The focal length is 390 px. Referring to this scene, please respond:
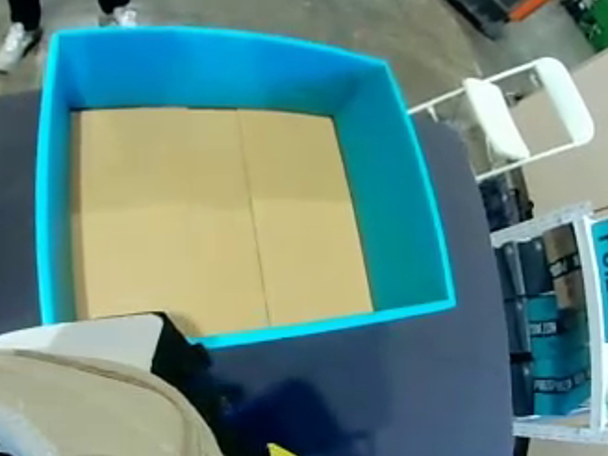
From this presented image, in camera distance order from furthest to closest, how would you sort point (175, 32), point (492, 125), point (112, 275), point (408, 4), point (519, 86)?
point (519, 86) → point (408, 4) → point (492, 125) → point (112, 275) → point (175, 32)

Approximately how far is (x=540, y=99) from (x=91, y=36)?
252.4 centimetres

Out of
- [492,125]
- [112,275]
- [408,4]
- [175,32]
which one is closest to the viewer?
[175,32]

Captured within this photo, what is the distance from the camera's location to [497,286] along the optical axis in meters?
0.648

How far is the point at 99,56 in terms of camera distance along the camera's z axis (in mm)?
329

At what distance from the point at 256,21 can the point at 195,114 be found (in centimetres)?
152.3

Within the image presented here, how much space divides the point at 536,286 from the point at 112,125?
4.816ft

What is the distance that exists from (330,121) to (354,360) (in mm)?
334

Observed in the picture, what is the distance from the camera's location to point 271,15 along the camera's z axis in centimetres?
177.3

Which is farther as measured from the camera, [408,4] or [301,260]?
[408,4]

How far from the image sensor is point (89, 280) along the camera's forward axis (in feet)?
1.149

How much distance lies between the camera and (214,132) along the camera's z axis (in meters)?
0.468

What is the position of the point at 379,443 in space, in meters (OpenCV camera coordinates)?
(0.108, 0.272, 0.446)

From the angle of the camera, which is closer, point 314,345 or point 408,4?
point 314,345

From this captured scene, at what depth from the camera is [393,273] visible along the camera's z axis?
463 millimetres

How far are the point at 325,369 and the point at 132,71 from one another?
40.4cm

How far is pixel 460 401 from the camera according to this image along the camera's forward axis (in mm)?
532

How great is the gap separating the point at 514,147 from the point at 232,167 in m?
1.550

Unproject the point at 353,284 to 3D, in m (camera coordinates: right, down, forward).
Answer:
(0.063, 0.070, 0.490)

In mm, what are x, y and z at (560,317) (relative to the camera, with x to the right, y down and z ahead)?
(970, 269, 1199)

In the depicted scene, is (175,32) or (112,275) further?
(112,275)

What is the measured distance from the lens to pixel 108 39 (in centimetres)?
31.1

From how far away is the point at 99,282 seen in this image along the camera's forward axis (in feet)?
1.162
